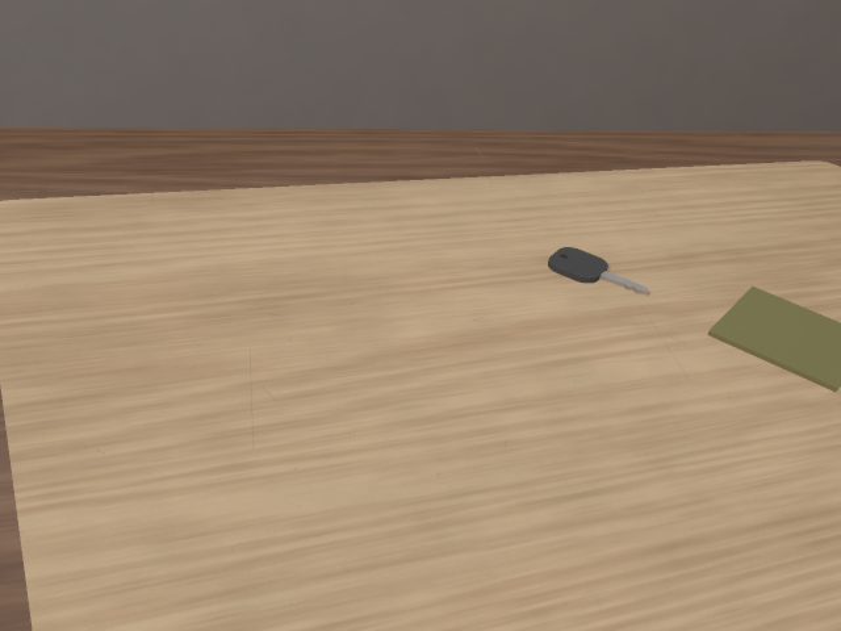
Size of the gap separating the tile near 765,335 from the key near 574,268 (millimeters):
37
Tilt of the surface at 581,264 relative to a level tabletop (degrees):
0
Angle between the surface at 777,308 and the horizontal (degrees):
0
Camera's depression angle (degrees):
32
